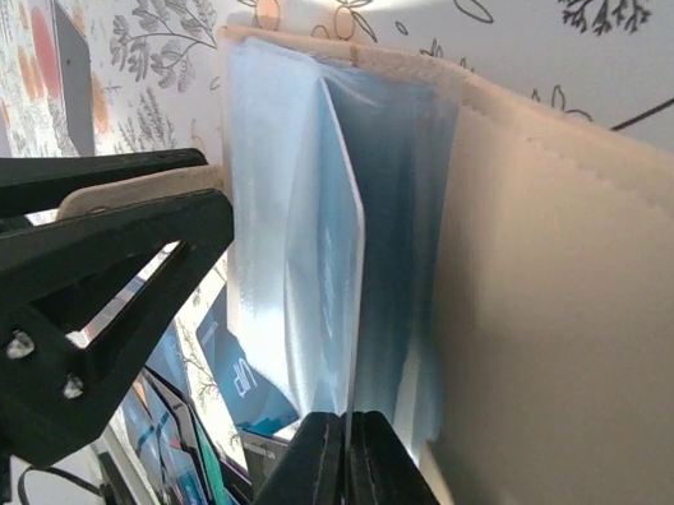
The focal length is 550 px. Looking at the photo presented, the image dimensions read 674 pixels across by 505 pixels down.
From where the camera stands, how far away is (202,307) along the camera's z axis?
225mm

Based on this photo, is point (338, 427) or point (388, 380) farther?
point (388, 380)

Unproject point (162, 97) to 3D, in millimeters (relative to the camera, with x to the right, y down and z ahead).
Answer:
(-64, -57, 200)

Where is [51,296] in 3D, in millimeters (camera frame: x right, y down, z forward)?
(-90, 14, 173)

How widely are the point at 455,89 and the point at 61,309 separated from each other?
0.14 metres

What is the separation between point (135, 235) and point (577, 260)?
0.348ft

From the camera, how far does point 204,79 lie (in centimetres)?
16.9

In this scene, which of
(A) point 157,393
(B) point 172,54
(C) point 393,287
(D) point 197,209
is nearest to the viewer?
(C) point 393,287

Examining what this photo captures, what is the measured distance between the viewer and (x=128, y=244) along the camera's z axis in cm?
14.0

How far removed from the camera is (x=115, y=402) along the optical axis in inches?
6.18

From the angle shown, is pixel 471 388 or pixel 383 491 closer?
pixel 383 491

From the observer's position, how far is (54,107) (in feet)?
1.16

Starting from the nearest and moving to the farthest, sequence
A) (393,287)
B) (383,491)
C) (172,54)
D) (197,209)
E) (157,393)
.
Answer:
(383,491)
(393,287)
(197,209)
(172,54)
(157,393)

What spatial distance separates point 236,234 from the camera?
15.6 cm

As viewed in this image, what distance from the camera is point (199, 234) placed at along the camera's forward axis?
15.2 cm

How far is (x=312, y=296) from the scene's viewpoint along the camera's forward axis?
5.08 inches

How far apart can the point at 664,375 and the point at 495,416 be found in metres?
0.03

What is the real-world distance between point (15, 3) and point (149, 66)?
0.819ft

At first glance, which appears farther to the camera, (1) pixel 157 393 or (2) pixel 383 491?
(1) pixel 157 393

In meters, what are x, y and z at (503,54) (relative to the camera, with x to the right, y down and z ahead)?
(0.026, -0.031, 0.083)

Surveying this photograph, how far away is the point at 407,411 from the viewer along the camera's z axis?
0.394 feet

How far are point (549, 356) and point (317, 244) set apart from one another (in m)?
0.06
